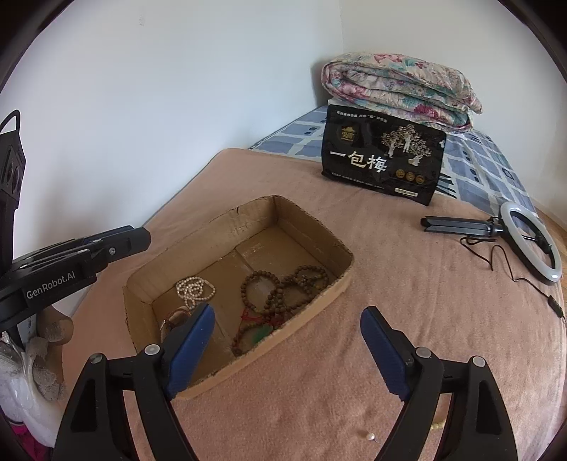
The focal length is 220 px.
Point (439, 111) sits 62.9 cm from the camera.
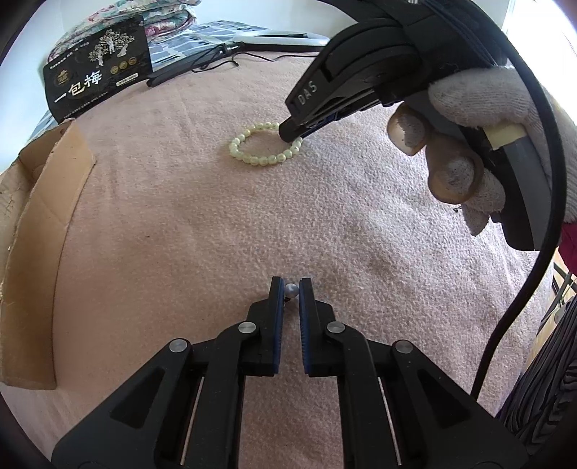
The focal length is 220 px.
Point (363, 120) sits 23.1 cm from the camera.
